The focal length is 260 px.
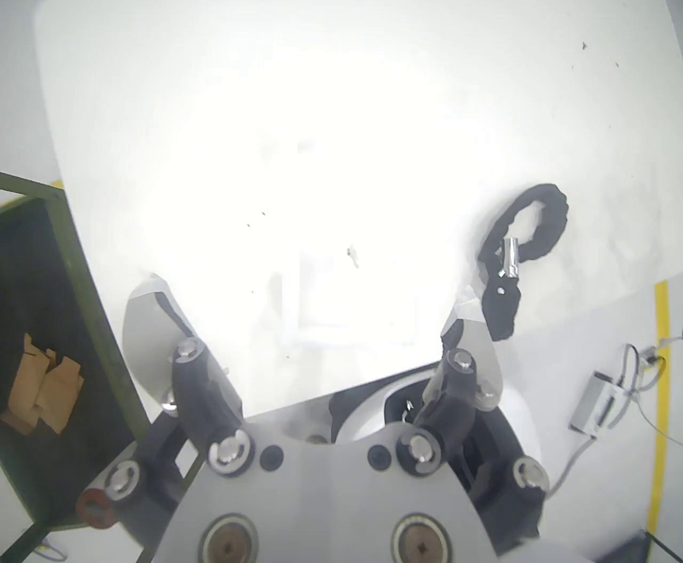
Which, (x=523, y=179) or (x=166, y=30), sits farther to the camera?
(x=523, y=179)

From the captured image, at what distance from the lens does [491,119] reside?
1.082 ft

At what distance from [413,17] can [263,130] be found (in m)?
0.244

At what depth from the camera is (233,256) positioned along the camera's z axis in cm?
31.7

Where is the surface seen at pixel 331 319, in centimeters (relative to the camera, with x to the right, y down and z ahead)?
(-0.1, 4.9, 33.3)

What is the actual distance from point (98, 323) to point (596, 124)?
0.926 meters

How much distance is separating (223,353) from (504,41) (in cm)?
56.7

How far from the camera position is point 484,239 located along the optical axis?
0.350 metres

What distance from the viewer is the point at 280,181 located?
311mm

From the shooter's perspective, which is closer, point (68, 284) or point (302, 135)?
point (302, 135)

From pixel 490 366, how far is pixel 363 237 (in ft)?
0.802

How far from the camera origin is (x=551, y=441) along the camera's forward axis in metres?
1.078

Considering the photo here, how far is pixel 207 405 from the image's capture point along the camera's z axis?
7.0 centimetres

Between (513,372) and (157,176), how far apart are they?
1.283m

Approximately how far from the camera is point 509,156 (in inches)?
13.35

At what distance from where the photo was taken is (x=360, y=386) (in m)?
0.364

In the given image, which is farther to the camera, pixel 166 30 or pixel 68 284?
pixel 68 284

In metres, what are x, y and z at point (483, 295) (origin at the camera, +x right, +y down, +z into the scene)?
(0.201, 0.019, 0.334)

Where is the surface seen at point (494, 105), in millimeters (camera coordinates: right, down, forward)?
(219, -237, 328)

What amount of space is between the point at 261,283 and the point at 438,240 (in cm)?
24.0

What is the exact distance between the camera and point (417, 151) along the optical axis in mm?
325
